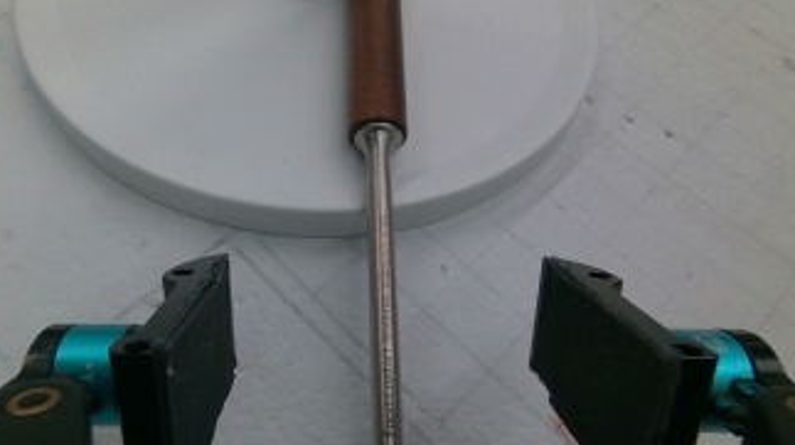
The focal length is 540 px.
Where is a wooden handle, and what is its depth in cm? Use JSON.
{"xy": [372, 94], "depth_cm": 15.3}
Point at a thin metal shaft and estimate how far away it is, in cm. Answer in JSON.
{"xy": [377, 138], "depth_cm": 15.0}
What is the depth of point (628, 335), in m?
0.077
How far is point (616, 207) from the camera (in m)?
0.172
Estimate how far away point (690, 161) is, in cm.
18.3
